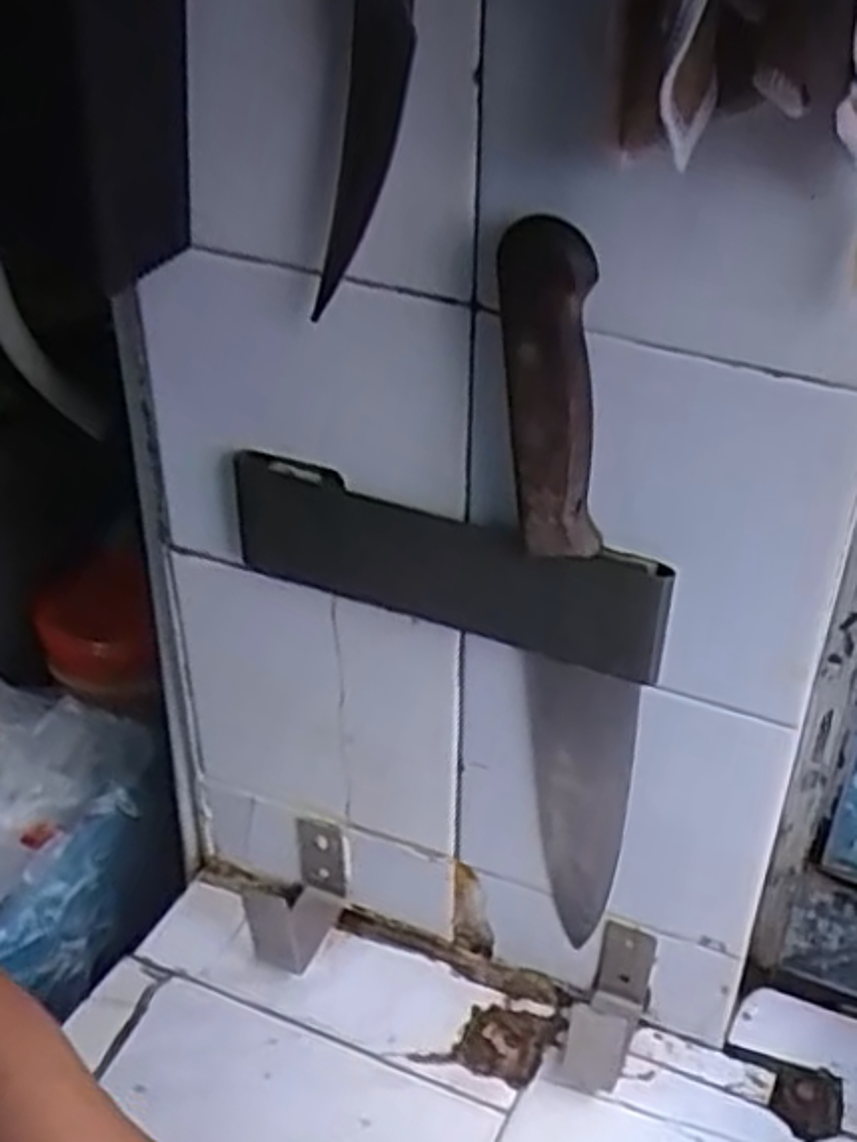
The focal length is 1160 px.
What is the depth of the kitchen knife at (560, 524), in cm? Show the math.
Edge pixels: (542, 216), (592, 933)
Actual size across the line of sight ≈ 30.0 cm
Size in the image = √((592 - 542)² + (933 - 216)²) = 719 px
Depth = focal length · actual size / size in the image = 1160 · 30.0 / 719 = 48.4 cm
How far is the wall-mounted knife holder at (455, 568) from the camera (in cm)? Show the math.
Edge pixels: (236, 507), (665, 629)
Actual size across the line of sight ≈ 18.9 cm
Size in the image = √((665 - 236)² + (629 - 507)²) = 446 px
Depth = focal length · actual size / size in the image = 1160 · 18.9 / 446 = 49.2 cm
